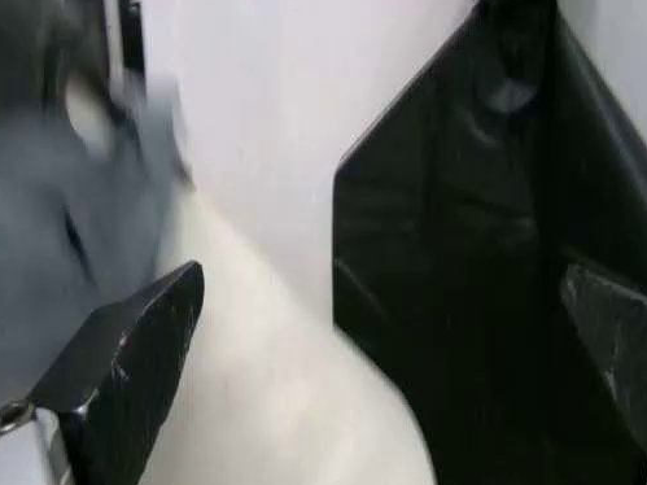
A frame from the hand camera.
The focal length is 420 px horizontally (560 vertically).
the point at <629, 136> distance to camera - 25 cm.
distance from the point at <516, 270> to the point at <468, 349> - 7 cm.
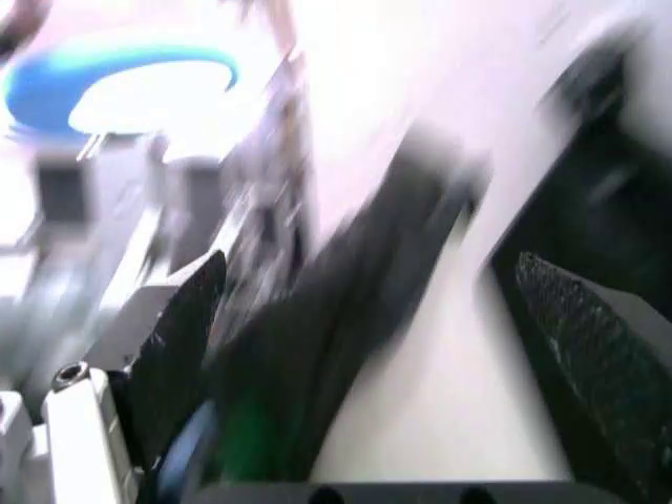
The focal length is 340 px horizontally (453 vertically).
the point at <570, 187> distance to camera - 40 cm.
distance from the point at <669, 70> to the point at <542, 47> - 14 cm.
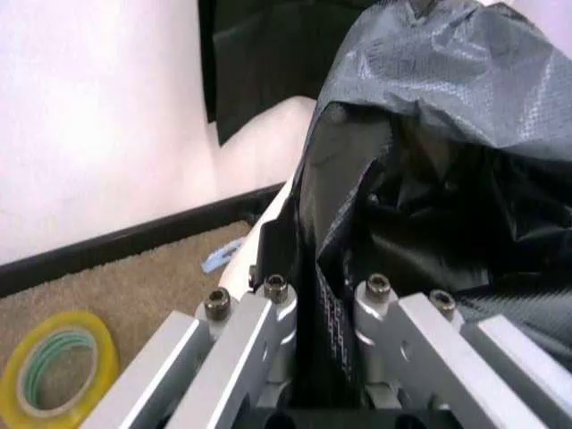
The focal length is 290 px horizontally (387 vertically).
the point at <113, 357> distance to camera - 39 cm.
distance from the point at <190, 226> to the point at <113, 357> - 20 cm.
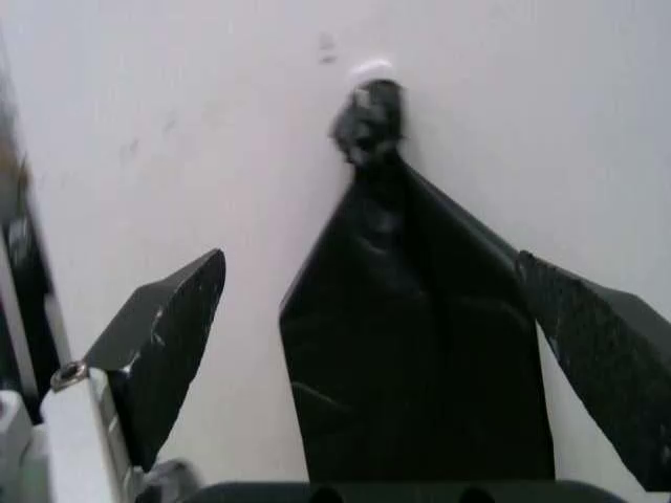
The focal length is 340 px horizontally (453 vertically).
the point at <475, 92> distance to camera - 35 cm.
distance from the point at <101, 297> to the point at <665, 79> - 86 cm.
